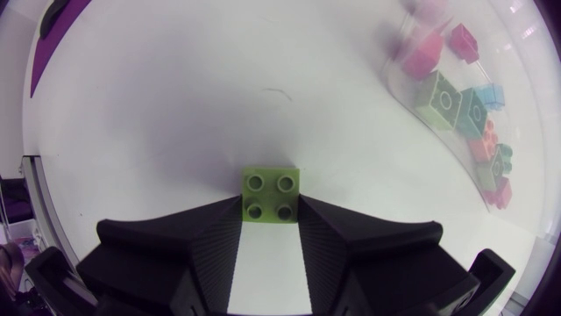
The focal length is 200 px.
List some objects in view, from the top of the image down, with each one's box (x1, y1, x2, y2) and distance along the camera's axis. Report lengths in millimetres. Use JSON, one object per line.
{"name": "pink toy brick", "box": [403, 32, 444, 80], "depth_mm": 104}
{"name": "teal toy brick", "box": [242, 167, 300, 224], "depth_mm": 105}

